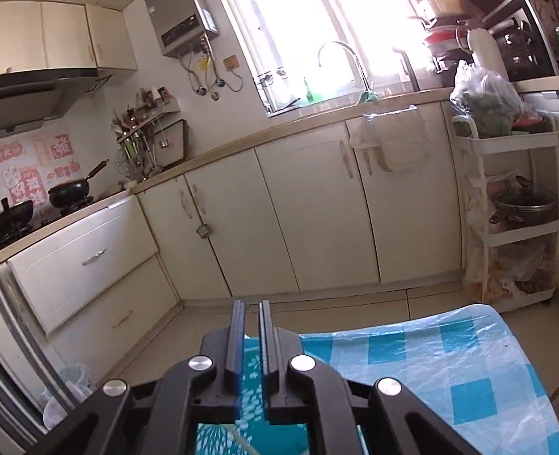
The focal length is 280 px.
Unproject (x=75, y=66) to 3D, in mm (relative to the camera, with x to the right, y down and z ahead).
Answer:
(-1181, -1003, 1095)

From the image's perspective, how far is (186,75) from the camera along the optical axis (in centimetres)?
151.6

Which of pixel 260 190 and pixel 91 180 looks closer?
pixel 260 190

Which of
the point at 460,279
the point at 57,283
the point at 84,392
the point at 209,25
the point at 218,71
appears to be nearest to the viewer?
the point at 84,392

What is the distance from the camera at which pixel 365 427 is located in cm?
6.3

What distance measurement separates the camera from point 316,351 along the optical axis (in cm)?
38.4

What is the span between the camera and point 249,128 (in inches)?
61.68

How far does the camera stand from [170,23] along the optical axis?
124.9 cm

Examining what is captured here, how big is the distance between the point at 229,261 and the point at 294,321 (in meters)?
0.417

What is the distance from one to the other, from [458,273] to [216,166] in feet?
3.675

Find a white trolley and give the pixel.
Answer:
(522, 231)

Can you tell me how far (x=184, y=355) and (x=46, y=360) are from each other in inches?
31.34

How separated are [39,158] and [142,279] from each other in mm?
1073

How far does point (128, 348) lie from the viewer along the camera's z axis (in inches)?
43.61

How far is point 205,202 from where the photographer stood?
1.207 m

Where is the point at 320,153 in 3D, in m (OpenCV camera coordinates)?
(0.154, -0.273, 0.983)

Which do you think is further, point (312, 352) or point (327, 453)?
point (312, 352)

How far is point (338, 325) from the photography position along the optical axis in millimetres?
1053
